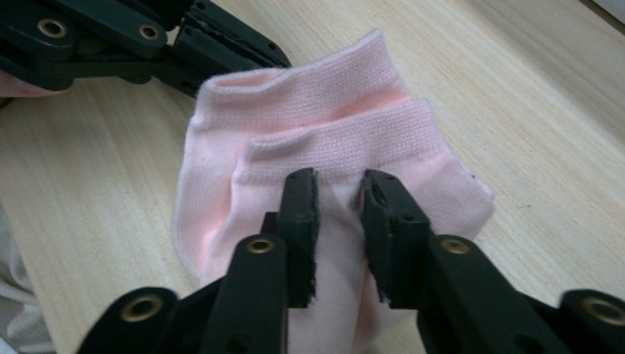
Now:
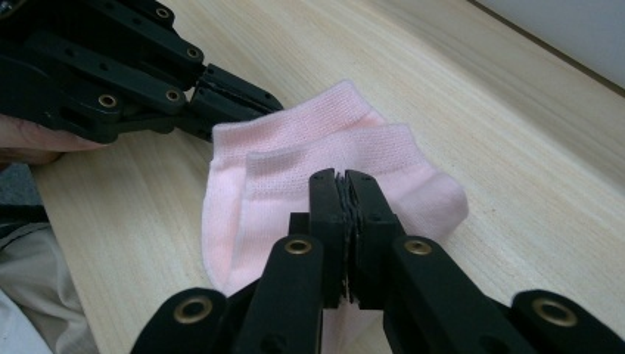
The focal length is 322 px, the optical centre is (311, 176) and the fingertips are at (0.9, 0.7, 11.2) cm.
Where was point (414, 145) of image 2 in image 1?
[437, 126]
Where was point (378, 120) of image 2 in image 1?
[402, 90]
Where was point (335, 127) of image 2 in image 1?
[352, 95]
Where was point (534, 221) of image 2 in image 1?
[574, 222]
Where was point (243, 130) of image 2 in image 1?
[241, 93]
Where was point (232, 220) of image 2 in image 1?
[218, 197]
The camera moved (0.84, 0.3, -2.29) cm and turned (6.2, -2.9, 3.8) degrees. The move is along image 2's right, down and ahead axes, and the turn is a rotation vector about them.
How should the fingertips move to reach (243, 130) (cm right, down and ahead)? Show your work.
In image 1: (241, 93)
Lens distortion: small
Corrected for the turn = (241, 93) rotated by (-6.2, 2.9, -3.8) degrees = (255, 134)
Parallax in x = 255 − 243 = 12 px
Pixels from centre = 255 − 311 = -56 px
Depth = (focal length × move right − pixels from centre × move ahead) / parallax = (322 × 0.84 − (-56) × (-2.29)) / 12 = (270.48 − 128.24) / 12 = 142.24 / 12 = 11.9 cm
Right of the camera = (x − centre x) × depth / focal length = (243 − 311) × 11.9 / 322 = -2.5 cm
Down from the camera = (y − centre y) × depth / focal length = (130 − 176) × 11.9 / 322 = -1.7 cm
From the fingertips = (right, down, depth) − fingertips = (-2.5, -1.7, 11.9) − (0.9, 0.7, 11.2) = (-3.4, -2.4, 0.7) cm
If I closed now, would that point be between the fingertips? no
